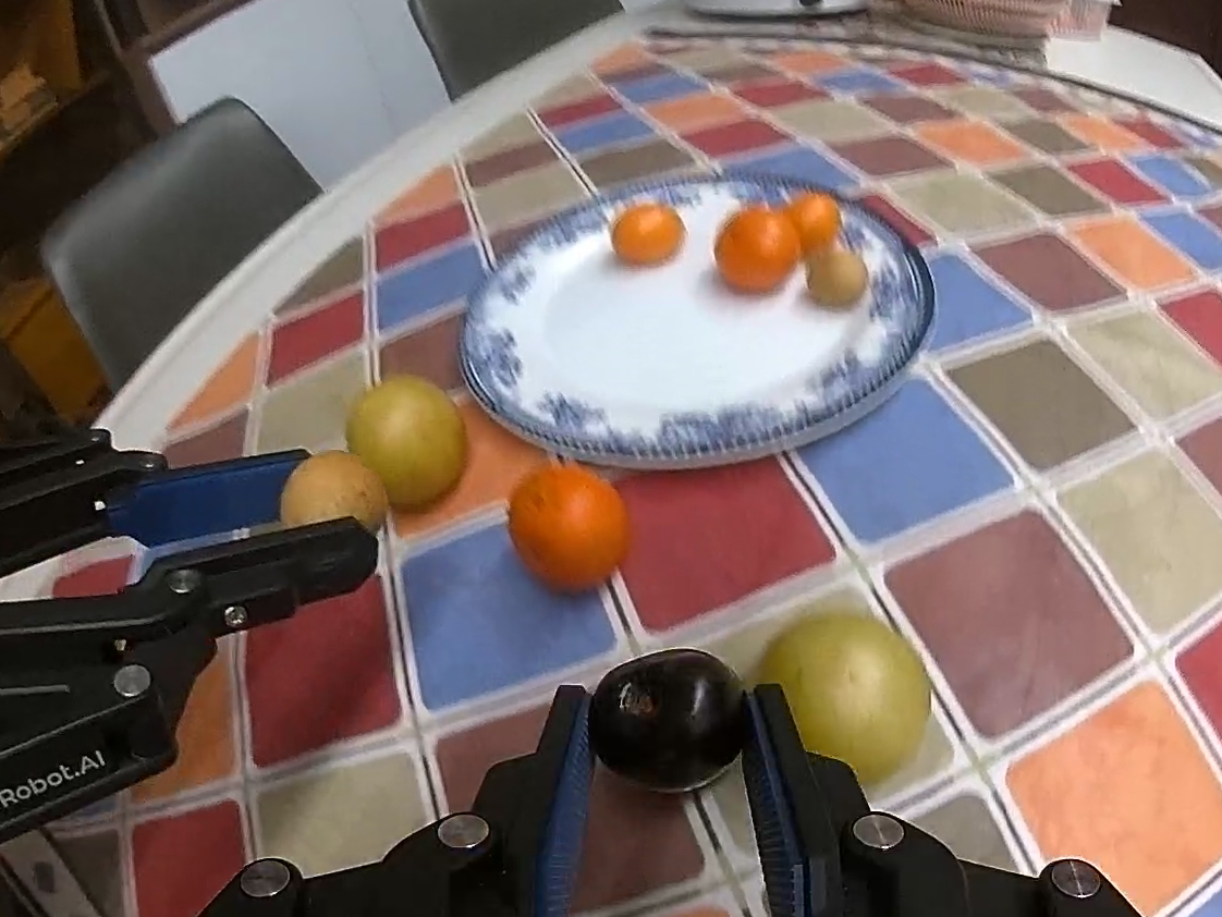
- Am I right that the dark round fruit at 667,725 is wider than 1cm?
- yes
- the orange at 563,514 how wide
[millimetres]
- Roughly 39mm.
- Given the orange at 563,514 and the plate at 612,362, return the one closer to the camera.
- It's the orange.
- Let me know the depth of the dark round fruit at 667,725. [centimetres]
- The camera is 10.2cm from the dark round fruit at 667,725.
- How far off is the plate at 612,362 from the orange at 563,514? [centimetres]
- Roughly 10.8cm.
